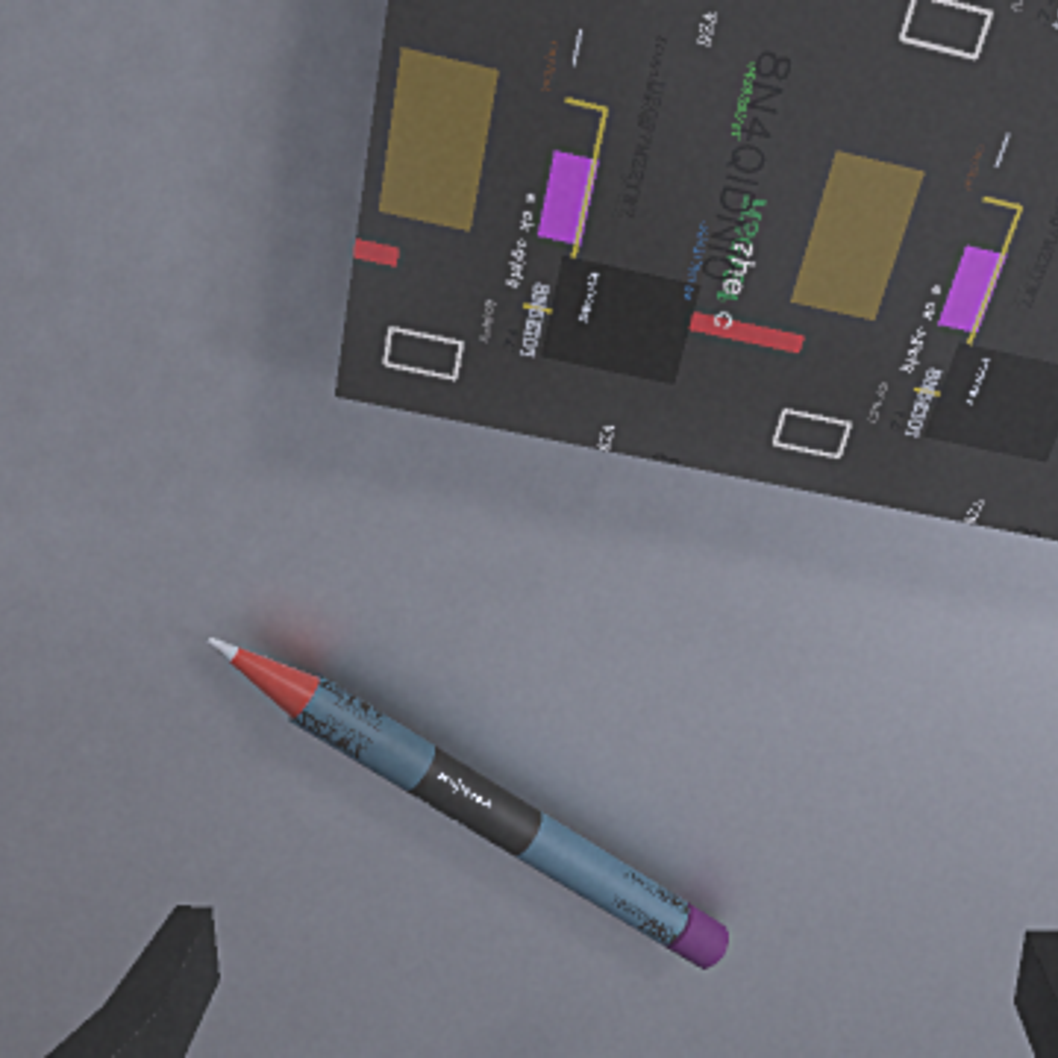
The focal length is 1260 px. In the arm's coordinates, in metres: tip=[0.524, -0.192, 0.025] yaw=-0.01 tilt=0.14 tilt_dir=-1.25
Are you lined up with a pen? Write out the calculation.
Pen: pixel (483, 806)
Where the gripper would land: (609, 699)
Gap right in the image ≈ -0.020 m
Gap up in the image ≈ -0.016 m
Image right, in the arm's axes = (cos(yaw), sin(yaw)) = (cos(-0.01), sin(-0.01)) = (1.000, -0.010)
Image up, in the arm's axes = (-sin(yaw), cos(yaw)) = (0.010, 1.000)
Move = gap right × image right + gap up × image up = -0.020 × (1.000, -0.010) + (-0.016) × (0.010, 1.000) = (-0.020, -0.016) m
New position = tip + move = (0.524, -0.192) + (-0.020, -0.016) = (0.504, -0.208) m
Distance to move = √((-0.020)² + (-0.016)²) = 0.026 m
Lined up (within 0.02 m)? 0.026 ≥ 0.02, so no
